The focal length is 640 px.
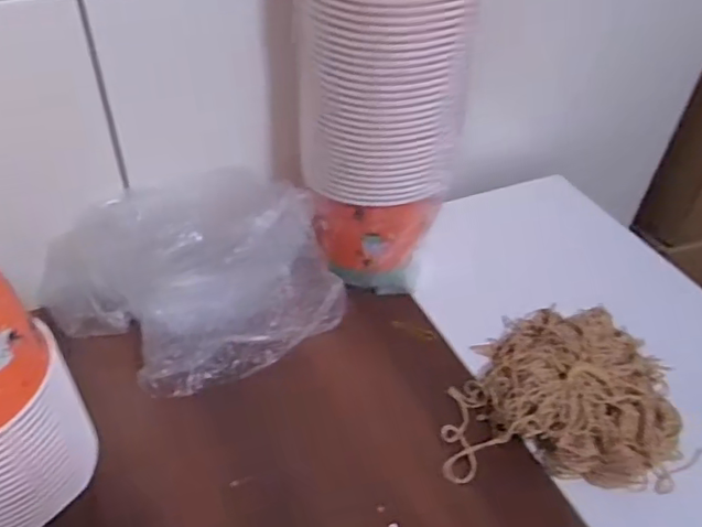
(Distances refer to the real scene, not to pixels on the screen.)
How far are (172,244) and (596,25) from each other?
94.5cm

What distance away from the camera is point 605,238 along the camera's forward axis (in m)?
0.99

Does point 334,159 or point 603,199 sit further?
point 603,199

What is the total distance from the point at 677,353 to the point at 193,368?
0.68m

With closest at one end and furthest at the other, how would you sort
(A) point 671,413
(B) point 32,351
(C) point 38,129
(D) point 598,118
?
(B) point 32,351
(A) point 671,413
(C) point 38,129
(D) point 598,118

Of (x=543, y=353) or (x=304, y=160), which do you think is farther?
(x=304, y=160)

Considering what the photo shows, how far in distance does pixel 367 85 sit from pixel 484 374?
12.70 inches

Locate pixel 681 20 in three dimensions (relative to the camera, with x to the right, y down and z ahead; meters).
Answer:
(0.540, -0.393, 1.107)

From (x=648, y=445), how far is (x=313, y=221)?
434 mm

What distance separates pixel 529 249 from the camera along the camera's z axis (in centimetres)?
113.3

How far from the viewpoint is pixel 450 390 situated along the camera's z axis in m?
0.68

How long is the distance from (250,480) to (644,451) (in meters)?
0.39

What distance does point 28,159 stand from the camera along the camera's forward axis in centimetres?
87.5

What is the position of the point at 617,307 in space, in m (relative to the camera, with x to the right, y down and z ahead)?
(0.411, 0.070, 1.001)

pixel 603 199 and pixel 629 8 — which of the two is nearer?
pixel 629 8

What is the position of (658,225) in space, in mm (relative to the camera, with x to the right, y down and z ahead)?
(674, -79, 1445)

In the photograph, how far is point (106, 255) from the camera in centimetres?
68.7

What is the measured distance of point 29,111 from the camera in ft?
2.84

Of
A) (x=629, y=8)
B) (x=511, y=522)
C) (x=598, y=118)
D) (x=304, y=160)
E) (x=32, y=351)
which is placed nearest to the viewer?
(x=32, y=351)

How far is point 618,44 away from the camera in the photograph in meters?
1.22

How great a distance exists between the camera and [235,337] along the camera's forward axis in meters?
0.70

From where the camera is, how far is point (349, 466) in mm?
625

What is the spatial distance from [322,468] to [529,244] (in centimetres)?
65.1
